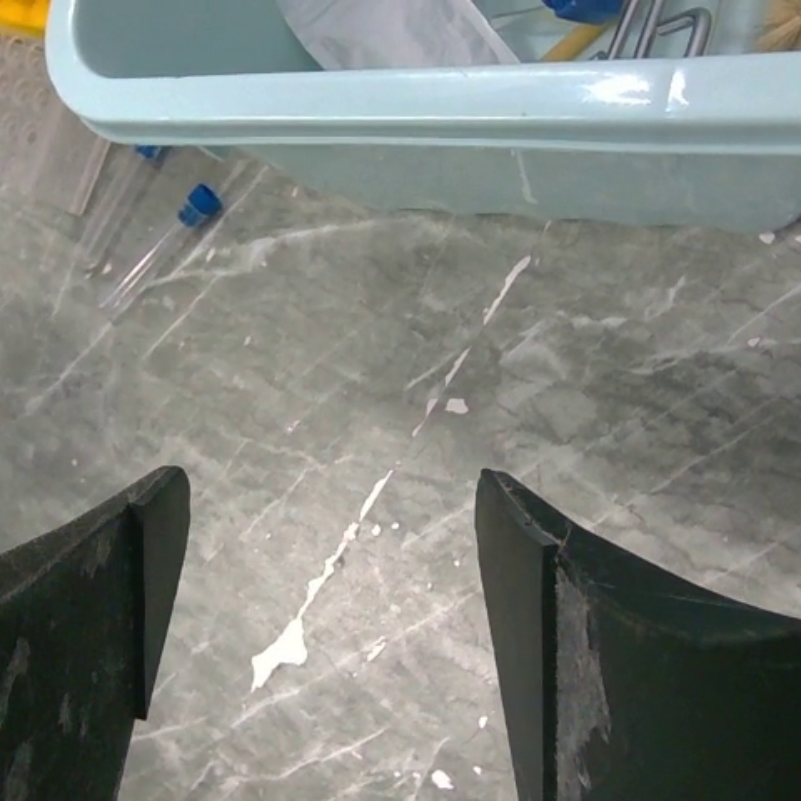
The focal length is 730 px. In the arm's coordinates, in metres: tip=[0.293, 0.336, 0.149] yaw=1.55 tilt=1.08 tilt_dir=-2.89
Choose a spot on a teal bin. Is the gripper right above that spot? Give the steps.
Teal bin: pixel (716, 141)
Going straight down, the gripper lands at: (510, 494)
Error right in the image ≈ 0.076 m
Error up in the image ≈ 0.057 m
Image right, in the arm's axes = (cos(yaw), sin(yaw)) = (cos(1.55), sin(1.55)) = (0.021, 1.000)
Image up, in the arm's axes = (-sin(yaw), cos(yaw)) = (-1.000, 0.021)
Move = error right * image right + error up * image up = 0.076 * (0.021, 1.000) + 0.057 * (-1.000, 0.021) = (-0.055, 0.077) m
Goal = tip + move = (0.293, 0.336) + (-0.055, 0.077) = (0.238, 0.413) m
Distance to move = sqrt((-0.055)^2 + 0.077^2) = 0.095 m
Lined up (within 0.02 m)? 0.095 >= 0.02, so no
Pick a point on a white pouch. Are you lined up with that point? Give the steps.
White pouch: pixel (362, 34)
Going straight down, the gripper lands at: (510, 494)
Error right in the image ≈ -0.034 m
Error up in the image ≈ 0.166 m
Image right, in the arm's axes = (cos(yaw), sin(yaw)) = (cos(1.55), sin(1.55)) = (0.021, 1.000)
Image up, in the arm's axes = (-sin(yaw), cos(yaw)) = (-1.000, 0.021)
Move = error right * image right + error up * image up = -0.034 * (0.021, 1.000) + 0.166 * (-1.000, 0.021) = (-0.167, -0.031) m
Goal = tip + move = (0.293, 0.336) + (-0.167, -0.031) = (0.126, 0.305) m
Distance to move = sqrt((-0.167)^2 + (-0.031)^2) = 0.170 m
Lined up (within 0.02 m)? 0.170 >= 0.02, so no
